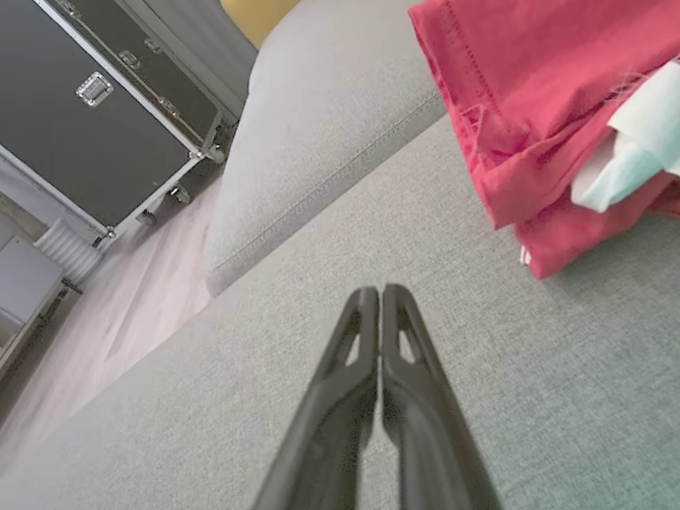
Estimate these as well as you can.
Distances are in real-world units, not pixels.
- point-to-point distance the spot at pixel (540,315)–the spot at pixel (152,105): 260.3 centimeters
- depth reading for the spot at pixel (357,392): 7.6 centimeters
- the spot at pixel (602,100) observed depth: 16.7 centimeters
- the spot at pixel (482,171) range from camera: 20.9 centimeters
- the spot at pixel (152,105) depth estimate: 247.3 centimeters
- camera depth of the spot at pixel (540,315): 18.3 centimeters
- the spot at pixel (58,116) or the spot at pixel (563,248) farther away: the spot at pixel (58,116)
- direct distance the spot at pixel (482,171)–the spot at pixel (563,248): 5.3 centimeters
